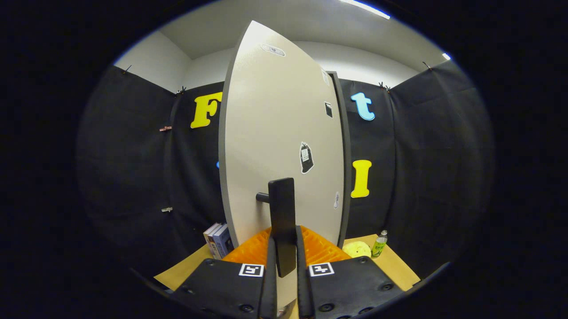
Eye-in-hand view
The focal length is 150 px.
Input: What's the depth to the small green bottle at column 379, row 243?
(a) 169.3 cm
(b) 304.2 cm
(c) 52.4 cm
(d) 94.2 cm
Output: c
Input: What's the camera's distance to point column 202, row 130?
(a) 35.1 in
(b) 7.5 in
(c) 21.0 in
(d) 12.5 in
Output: a
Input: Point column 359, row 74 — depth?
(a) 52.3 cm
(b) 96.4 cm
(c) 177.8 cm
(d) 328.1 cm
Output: b
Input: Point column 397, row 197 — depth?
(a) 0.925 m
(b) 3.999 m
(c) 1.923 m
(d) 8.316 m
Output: a
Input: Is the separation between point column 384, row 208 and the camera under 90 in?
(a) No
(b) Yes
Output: b
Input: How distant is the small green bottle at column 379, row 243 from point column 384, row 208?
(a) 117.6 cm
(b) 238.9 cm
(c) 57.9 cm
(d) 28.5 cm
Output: c
